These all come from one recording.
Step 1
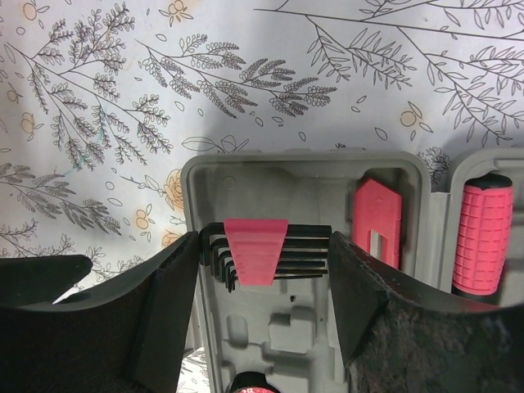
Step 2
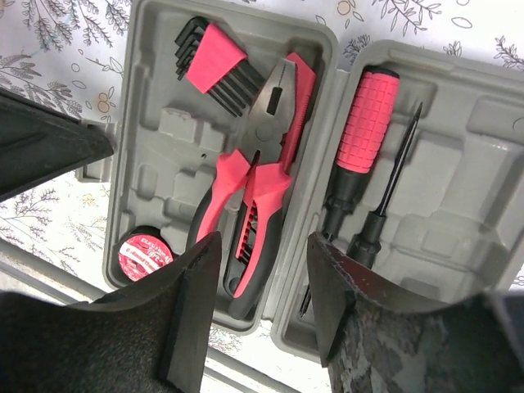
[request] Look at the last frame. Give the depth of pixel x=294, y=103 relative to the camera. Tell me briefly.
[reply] Estimated at 17.6 cm.
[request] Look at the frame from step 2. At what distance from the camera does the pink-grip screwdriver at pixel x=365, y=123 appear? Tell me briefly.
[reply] Around 17.2 cm.
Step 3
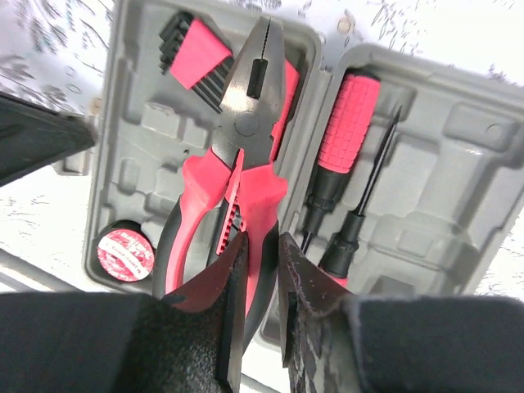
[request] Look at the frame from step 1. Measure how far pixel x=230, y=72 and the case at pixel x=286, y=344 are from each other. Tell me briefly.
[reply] Approximately 15.9 cm.
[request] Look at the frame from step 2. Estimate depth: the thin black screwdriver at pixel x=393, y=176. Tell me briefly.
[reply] Approximately 18.2 cm.
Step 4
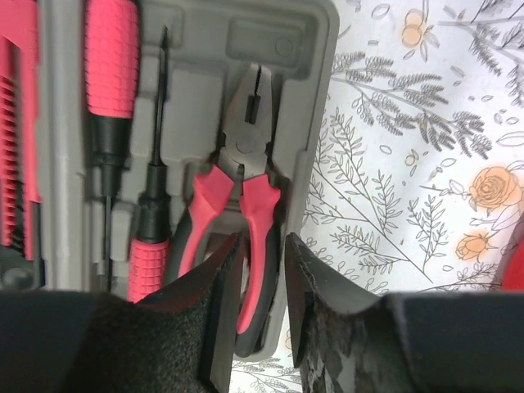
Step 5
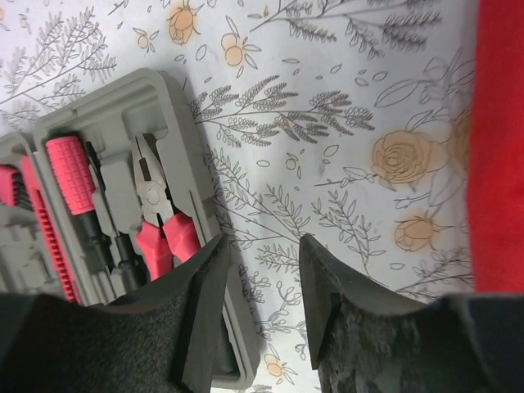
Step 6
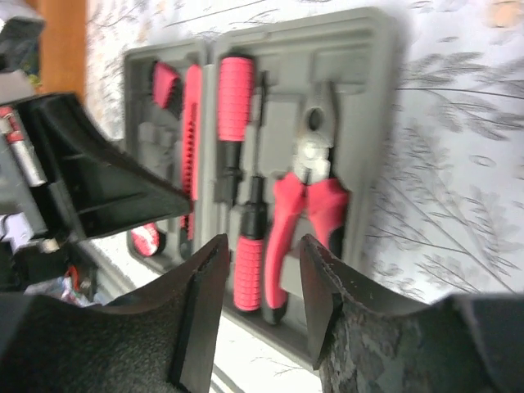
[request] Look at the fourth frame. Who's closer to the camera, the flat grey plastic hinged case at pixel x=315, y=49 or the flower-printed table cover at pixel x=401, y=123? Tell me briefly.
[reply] Going with the flat grey plastic hinged case.
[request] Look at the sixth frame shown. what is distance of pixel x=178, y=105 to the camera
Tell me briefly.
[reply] About 26.9 cm from the camera.
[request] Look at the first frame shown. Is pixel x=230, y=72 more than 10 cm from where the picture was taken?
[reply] Yes
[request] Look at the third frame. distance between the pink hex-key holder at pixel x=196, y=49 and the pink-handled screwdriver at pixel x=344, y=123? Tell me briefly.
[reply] roughly 9.7 cm
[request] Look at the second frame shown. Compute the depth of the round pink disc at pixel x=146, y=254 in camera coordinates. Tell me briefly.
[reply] 22.4 cm.
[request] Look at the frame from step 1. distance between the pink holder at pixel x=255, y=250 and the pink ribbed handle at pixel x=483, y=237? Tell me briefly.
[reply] I'd say 10.1 cm.
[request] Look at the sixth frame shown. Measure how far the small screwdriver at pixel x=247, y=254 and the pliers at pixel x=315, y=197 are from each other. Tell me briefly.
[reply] That's roughly 6.7 cm.
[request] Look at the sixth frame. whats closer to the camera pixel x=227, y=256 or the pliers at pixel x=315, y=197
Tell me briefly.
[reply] The nearer one is pixel x=227, y=256.
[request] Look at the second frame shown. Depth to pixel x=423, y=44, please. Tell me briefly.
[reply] Depth: 17.8 cm.
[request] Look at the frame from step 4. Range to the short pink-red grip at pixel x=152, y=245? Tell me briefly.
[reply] About 17.2 cm.
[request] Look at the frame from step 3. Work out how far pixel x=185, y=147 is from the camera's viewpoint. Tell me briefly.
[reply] Approximately 20.7 cm.
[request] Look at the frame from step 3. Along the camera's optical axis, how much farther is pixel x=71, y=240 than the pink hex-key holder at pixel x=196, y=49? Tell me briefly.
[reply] About 6.8 cm.
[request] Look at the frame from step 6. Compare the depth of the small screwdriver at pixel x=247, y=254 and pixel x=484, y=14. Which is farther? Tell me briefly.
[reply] the small screwdriver at pixel x=247, y=254
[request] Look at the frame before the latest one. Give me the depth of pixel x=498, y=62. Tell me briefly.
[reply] I'd estimate 12.7 cm.
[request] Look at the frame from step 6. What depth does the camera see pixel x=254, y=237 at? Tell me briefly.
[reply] Estimated at 21.5 cm.
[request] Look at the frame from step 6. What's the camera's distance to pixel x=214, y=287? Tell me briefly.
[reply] 11.7 cm, roughly.
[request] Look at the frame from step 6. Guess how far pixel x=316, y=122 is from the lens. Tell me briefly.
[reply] 17.9 cm or so.
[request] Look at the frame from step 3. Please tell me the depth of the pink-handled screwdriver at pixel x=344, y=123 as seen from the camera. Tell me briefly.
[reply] It's 17.6 cm away.
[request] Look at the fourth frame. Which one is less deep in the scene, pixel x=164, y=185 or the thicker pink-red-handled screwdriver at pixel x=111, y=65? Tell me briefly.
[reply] The thicker pink-red-handled screwdriver at pixel x=111, y=65 is in front.
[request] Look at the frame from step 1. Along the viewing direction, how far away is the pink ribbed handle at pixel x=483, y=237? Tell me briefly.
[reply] 14.0 cm, roughly.
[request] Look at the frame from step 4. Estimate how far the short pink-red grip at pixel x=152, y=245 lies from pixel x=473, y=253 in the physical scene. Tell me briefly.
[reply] It's about 19.9 cm.
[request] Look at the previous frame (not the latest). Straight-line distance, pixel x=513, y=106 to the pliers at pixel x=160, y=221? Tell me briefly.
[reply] Roughly 18.7 cm in a straight line.
